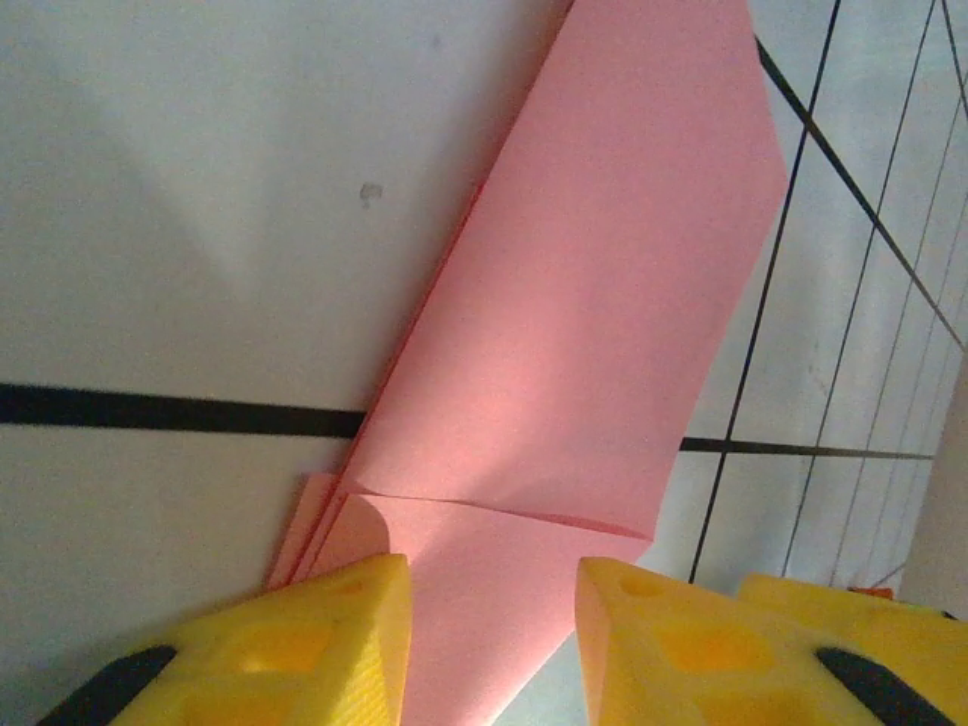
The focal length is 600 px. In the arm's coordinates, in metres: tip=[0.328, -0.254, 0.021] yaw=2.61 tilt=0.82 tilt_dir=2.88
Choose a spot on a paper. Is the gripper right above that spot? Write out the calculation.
Paper: pixel (511, 454)
Where the gripper would land: (443, 557)
Offset right in the image ≈ 0.017 m
Offset up in the image ≈ 0.013 m
Image right, in the arm's axes = (cos(yaw), sin(yaw)) = (cos(2.61), sin(2.61)) = (-0.862, 0.507)
Image up, in the arm's axes = (-sin(yaw), cos(yaw)) = (-0.507, -0.862)
Move = offset right · image right + offset up · image up = 0.017 · (-0.862, 0.507) + 0.013 · (-0.507, -0.862) = (-0.021, -0.003) m
New position = tip + move = (0.328, -0.254) + (-0.021, -0.003) = (0.307, -0.257) m
Distance to move = √((-0.021)² + (-0.003)²) = 0.021 m
Lined up (within 0.02 m)? 0.021 ≥ 0.02, so no
